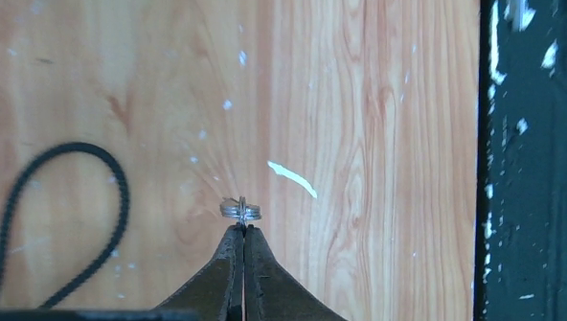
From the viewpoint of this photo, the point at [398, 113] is 24.5 centimeters away.
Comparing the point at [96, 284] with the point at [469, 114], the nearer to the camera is the point at [96, 284].
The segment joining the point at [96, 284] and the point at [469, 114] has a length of 23.4 centimeters.
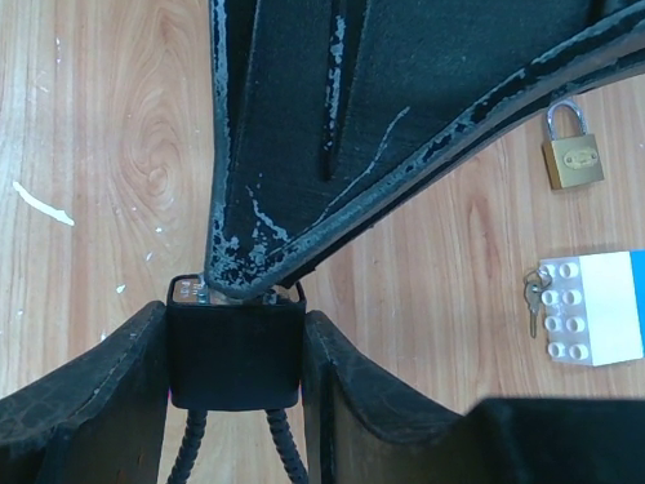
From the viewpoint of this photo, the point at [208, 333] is 12.8 centimeters away.
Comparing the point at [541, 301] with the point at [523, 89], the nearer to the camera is the point at [523, 89].
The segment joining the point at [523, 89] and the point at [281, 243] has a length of 5.1 centimeters.
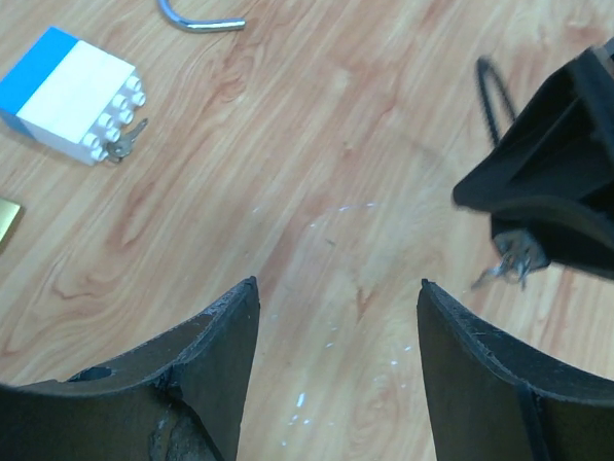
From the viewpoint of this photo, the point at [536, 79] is 38.9 centimeters away.
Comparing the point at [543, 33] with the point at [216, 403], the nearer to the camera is the point at [216, 403].
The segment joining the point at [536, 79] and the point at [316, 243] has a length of 26.2 centimeters.
